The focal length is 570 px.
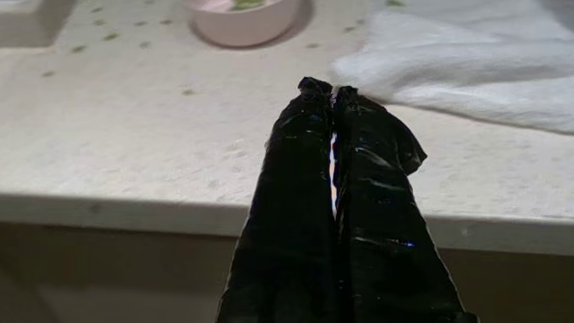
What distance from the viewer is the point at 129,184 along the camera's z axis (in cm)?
41.5

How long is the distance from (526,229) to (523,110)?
0.308 ft

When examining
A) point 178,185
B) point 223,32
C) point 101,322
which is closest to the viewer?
point 178,185

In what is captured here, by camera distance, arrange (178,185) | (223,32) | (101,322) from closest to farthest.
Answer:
1. (178,185)
2. (223,32)
3. (101,322)

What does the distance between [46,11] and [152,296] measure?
0.955 ft

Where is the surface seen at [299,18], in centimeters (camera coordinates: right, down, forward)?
(1.1, -13.2, 53.2)

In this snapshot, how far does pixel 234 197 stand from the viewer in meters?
0.400

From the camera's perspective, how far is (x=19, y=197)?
1.383ft

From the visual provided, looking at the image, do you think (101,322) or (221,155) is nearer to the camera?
(221,155)

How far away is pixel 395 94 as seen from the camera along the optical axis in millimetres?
447

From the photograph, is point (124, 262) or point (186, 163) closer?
point (186, 163)

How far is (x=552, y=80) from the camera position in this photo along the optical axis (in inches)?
17.14

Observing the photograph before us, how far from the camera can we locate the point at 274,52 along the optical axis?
50.5 cm

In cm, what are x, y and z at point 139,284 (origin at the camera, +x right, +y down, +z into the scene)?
(-14.1, 11.7, 54.7)

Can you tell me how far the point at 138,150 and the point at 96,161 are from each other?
0.032m

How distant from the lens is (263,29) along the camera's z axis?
50.3 centimetres

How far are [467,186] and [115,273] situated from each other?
0.331 meters

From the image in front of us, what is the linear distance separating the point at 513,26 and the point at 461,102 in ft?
0.369

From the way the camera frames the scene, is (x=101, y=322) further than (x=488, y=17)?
Yes

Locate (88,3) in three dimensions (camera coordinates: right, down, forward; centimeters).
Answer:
(-20.3, -16.1, 58.0)

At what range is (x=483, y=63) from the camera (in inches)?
17.27

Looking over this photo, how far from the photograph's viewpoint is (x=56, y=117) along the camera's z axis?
0.469 m

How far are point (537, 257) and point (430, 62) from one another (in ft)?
0.546
